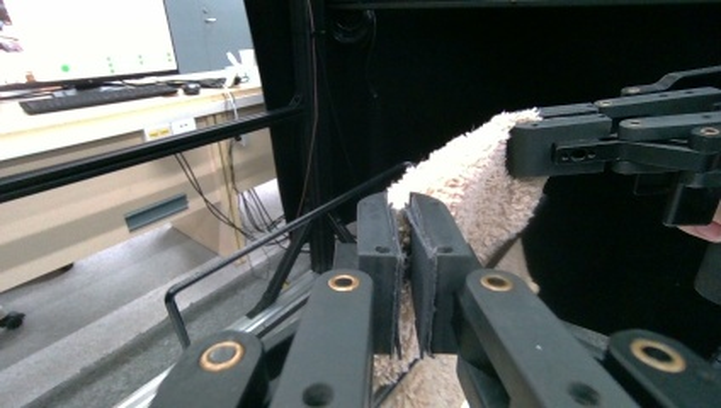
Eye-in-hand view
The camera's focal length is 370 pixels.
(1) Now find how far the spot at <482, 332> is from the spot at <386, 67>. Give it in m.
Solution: 1.239
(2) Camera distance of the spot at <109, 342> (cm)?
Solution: 123.9
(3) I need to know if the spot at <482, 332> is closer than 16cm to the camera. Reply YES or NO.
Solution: YES
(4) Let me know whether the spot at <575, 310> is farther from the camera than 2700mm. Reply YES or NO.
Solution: NO
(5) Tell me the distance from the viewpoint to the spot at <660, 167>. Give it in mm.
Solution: 141
